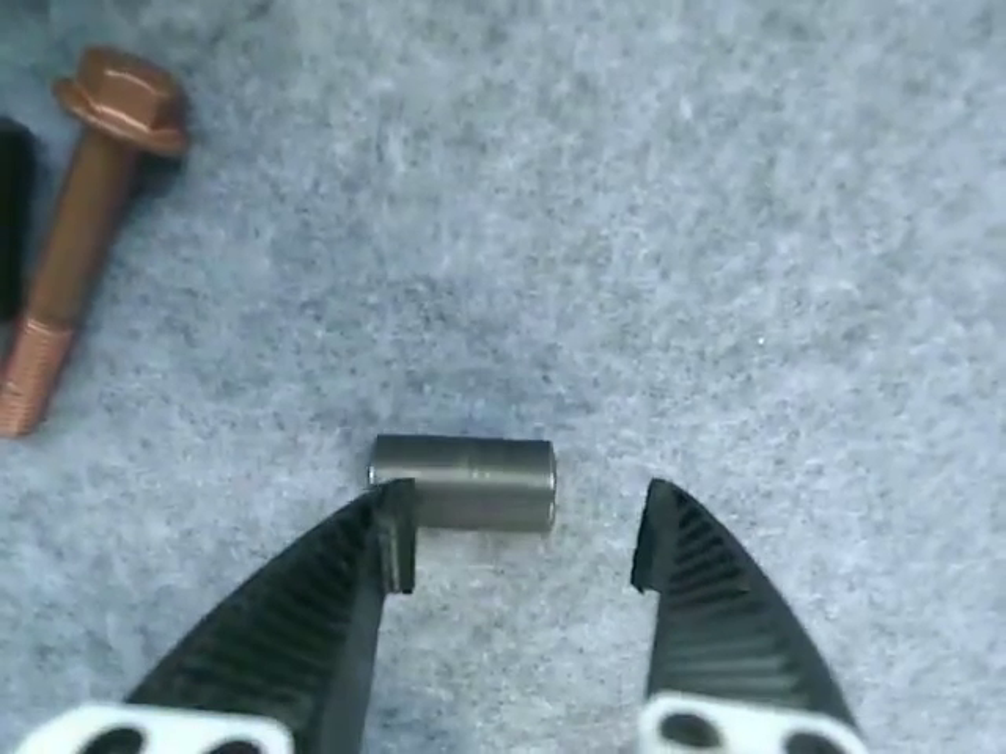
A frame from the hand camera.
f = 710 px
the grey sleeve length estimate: 36 millimeters
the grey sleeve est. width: 18 millimeters
